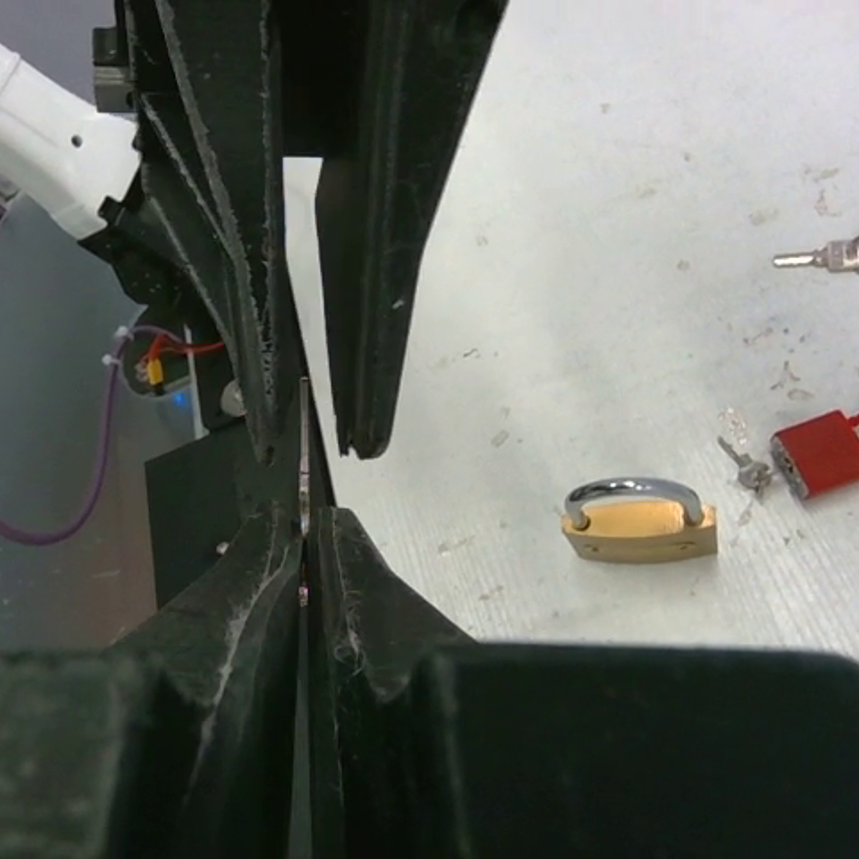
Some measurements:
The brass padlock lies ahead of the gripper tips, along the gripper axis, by 0.107 m.
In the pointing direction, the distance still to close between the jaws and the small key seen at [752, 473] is 0.149 m.
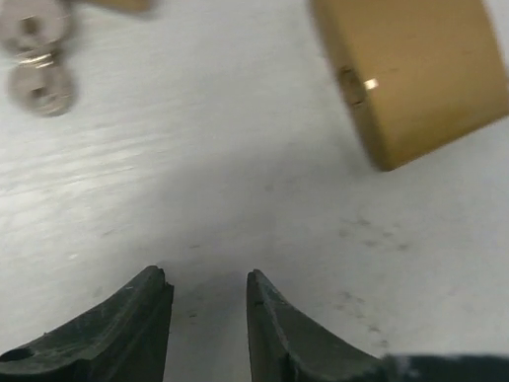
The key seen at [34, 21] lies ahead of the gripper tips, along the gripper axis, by 0.049 m.
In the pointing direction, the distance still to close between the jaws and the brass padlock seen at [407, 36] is 0.048 m.
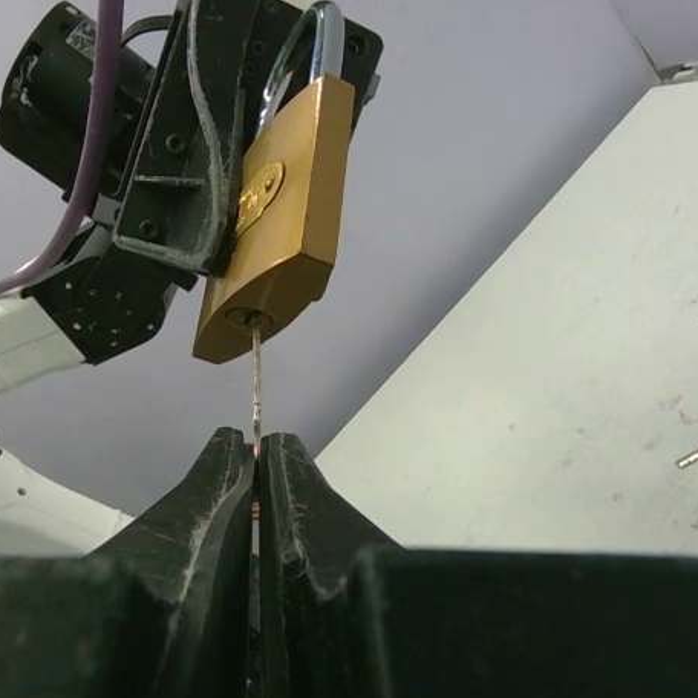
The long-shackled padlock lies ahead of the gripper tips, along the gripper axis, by 0.026 m.
